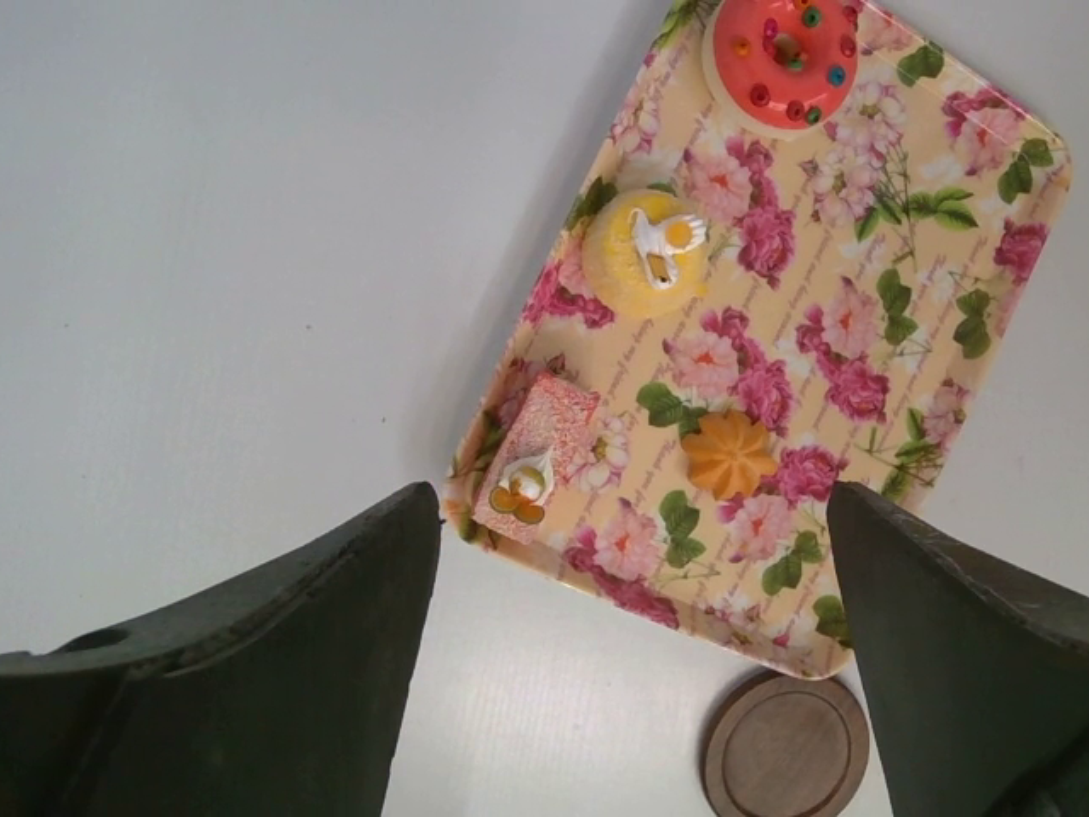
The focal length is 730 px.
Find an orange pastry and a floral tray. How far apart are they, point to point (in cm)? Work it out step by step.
Orange pastry: at (725, 451), depth ≈ 33.1 cm
Floral tray: at (940, 290), depth ≈ 36.2 cm
Offset in the image plane ≈ 13.5 cm
Depth offset = 36.2 - 33.1 = 3.1 cm
Straight-line distance = √(offset in the image plane² + depth offset²) = √(13.5² + 3.1²) = 13.9 cm
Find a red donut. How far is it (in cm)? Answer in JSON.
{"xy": [785, 51], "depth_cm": 30.4}
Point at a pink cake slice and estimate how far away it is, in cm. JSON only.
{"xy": [533, 458], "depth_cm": 28.7}
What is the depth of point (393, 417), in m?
0.31
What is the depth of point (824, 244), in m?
0.34
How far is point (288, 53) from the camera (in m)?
0.29
